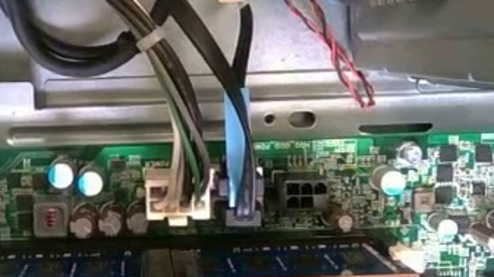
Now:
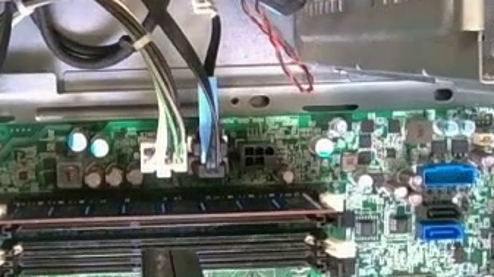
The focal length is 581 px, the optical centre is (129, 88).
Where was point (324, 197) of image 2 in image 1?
[397, 252]
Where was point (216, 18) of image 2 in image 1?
[246, 8]
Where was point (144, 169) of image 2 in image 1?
[151, 214]
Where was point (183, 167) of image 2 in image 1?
[205, 213]
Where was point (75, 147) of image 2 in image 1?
[57, 182]
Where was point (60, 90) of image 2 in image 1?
[40, 104]
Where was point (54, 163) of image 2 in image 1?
[31, 203]
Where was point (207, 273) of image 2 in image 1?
out of view
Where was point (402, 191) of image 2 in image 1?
out of view
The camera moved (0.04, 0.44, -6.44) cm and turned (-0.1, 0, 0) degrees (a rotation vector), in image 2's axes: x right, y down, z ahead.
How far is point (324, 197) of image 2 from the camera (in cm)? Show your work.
In image 1: (397, 252)
Lens distortion: small
Corrected for the turn = (397, 252) rotated by (0.1, 0, 0) degrees = (397, 251)
Parallax in x = 397 - 324 = 73 px
Pixels from centre = 397 - 129 = 268 px
Depth = (focal length * move right - pixels from centre * move ahead) / parallax = (581 * 0.04 - 268 * (-6.44)) / 73 = (23.24 - (-1725.92)) / 73 = 1749.16 / 73 = 24.0 cm
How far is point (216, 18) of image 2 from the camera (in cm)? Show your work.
In image 1: (246, 8)
Lens distortion: small
Corrected for the turn = (246, 8) rotated by (0.1, 0, 0) degrees = (246, 7)
Parallax in x = 246 - 216 = 30 px
Pixels from centre = 246 - 129 = 117 px
Depth = (focal length * move right - pixels from centre * move ahead) / parallax = (581 * 0.04 - 117 * (-6.44)) / 30 = (23.24 - (-753.48)) / 30 = 776.72 / 30 = 25.9 cm
